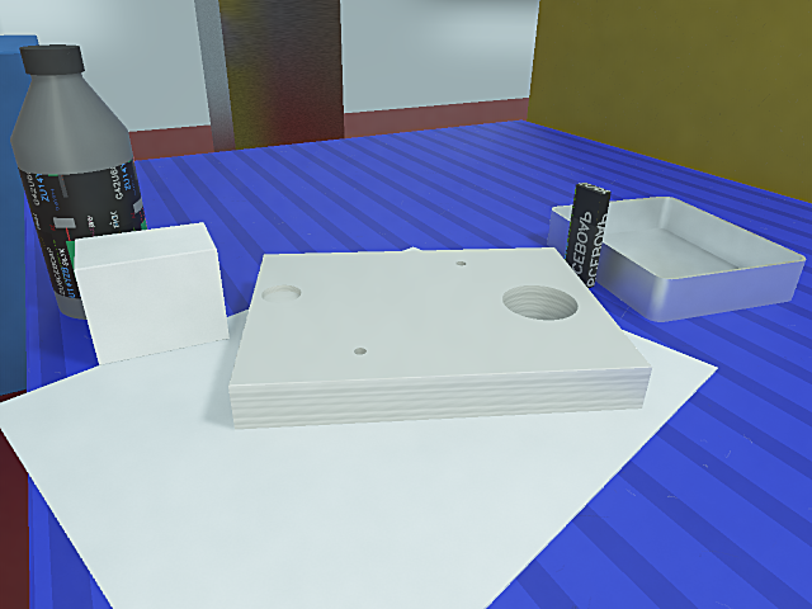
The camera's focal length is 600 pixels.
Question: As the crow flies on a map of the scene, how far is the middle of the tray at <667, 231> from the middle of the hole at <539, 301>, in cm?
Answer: 16 centimeters

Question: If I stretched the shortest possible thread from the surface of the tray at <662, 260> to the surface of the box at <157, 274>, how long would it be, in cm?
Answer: 26 centimeters

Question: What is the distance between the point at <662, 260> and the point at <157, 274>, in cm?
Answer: 37 centimeters

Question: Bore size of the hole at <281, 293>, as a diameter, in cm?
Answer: 2 centimeters

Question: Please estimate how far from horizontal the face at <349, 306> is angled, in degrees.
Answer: 0 deg

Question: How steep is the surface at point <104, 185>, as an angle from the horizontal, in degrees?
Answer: 90 deg

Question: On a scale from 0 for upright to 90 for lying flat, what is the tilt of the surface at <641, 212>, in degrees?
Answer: 0 deg

